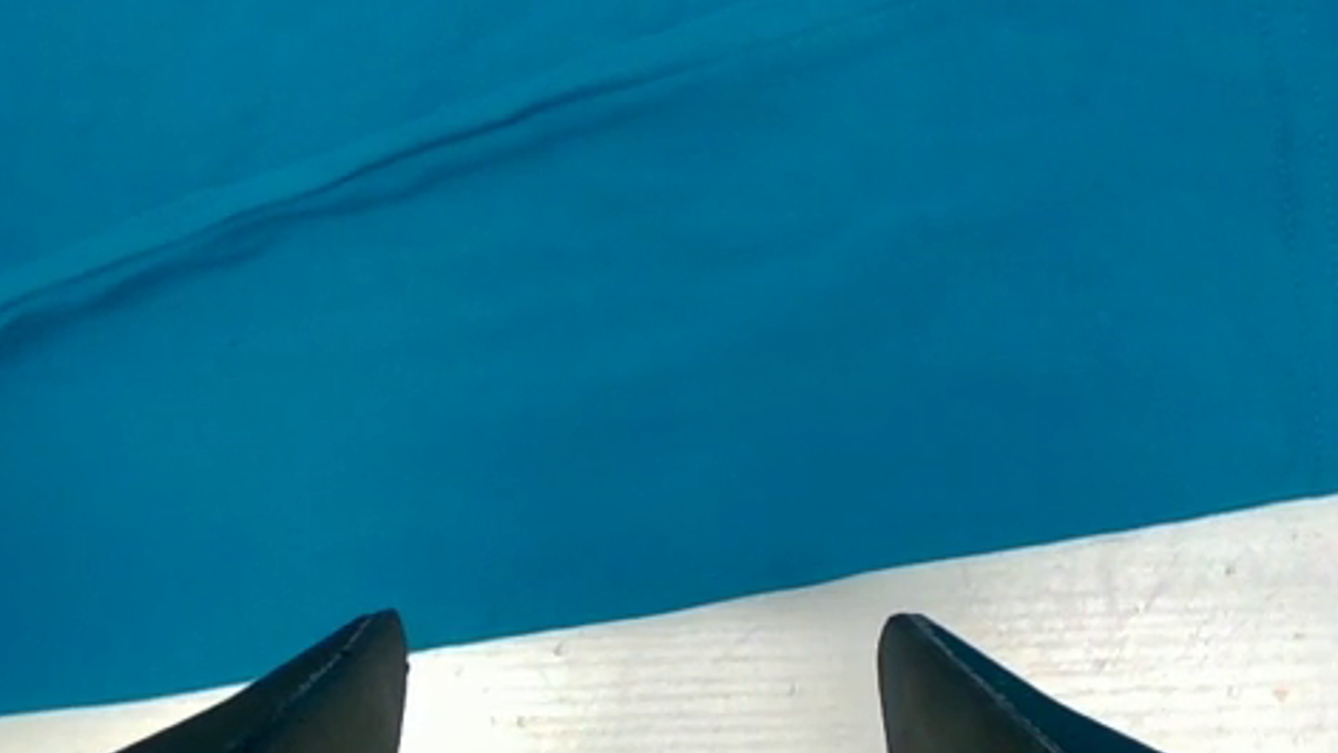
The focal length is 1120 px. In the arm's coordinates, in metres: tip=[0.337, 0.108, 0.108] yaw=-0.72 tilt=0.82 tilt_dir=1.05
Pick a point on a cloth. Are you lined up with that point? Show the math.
Cloth: pixel (276, 220)
Going straight down, the gripper lands at: (736, 556)
Offset right in the picture ~ -0.105 m
Offset up in the picture ~ 0.074 m
Picture right, in the arm's axes = (cos(yaw), sin(yaw)) = (cos(-0.72), sin(-0.72)) = (0.752, -0.659)
Picture up, in the arm's axes = (-sin(yaw), cos(yaw)) = (0.659, 0.752)
Move = offset right * picture right + offset up * picture up = -0.105 * (0.752, -0.659) + 0.074 * (0.659, 0.752) = (-0.030, 0.125) m
Goal = tip + move = (0.337, 0.108) + (-0.030, 0.125) = (0.307, 0.233) m
Distance to move = sqrt((-0.030)**2 + 0.125**2) = 0.129 m
Lined up (within 0.02 m)? 0.129 >= 0.02, so no
